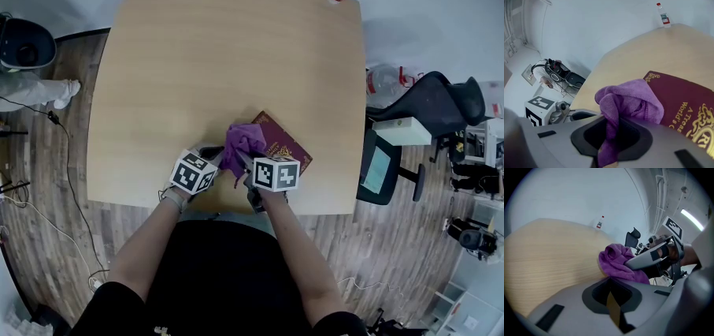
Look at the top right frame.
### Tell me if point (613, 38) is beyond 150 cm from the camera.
No.

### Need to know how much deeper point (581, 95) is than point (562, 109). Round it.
30 cm.

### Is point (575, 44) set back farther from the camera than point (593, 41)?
Yes.

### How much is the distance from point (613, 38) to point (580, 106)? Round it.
82 cm.

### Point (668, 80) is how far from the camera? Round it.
9 cm.

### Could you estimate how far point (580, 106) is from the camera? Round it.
35 cm.

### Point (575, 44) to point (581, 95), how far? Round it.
99 cm.

